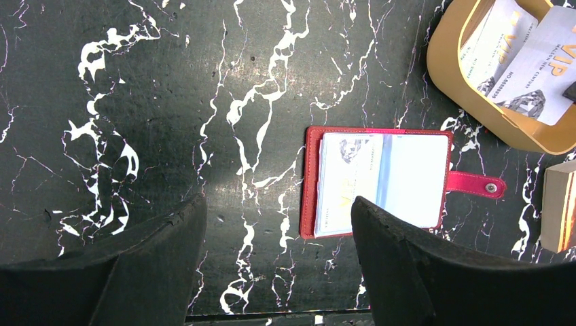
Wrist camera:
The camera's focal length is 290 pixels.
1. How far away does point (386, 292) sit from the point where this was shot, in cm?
About 9.9 cm
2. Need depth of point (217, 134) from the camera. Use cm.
About 23.8 cm
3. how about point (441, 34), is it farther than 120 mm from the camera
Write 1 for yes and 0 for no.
1
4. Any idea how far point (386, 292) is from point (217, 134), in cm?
About 17.9 cm
